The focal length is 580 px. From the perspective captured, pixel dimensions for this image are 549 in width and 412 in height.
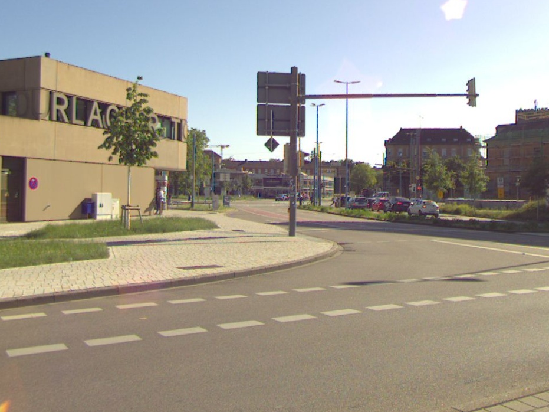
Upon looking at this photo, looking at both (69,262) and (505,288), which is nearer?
(505,288)

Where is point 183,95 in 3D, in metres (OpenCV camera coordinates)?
(-6.15, -7.13, 38.47)

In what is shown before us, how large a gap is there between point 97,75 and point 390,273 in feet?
80.4

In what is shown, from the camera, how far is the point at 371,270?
35.6 ft

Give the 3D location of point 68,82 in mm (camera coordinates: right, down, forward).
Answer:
(-10352, -5946, 28734)

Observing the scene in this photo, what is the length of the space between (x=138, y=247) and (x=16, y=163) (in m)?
14.1

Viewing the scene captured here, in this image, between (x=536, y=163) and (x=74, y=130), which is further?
(x=536, y=163)

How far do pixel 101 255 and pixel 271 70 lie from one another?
1144 centimetres

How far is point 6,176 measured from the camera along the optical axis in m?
26.0

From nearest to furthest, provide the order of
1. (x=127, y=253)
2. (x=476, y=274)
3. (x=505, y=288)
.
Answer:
1. (x=505, y=288)
2. (x=476, y=274)
3. (x=127, y=253)

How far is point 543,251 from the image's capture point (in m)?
15.0

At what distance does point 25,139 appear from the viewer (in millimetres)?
26498

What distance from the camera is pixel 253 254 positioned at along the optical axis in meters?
13.1

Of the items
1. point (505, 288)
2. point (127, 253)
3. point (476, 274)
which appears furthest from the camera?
point (127, 253)

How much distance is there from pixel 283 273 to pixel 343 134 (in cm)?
4583

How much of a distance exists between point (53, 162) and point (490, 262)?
73.1 feet

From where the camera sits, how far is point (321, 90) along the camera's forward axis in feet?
73.0

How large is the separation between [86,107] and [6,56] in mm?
4463

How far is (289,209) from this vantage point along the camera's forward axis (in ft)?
72.2

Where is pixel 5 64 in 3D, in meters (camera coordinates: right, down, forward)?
(-13.03, -6.58, 27.78)

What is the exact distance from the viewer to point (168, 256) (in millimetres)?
12931

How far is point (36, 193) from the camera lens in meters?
27.2
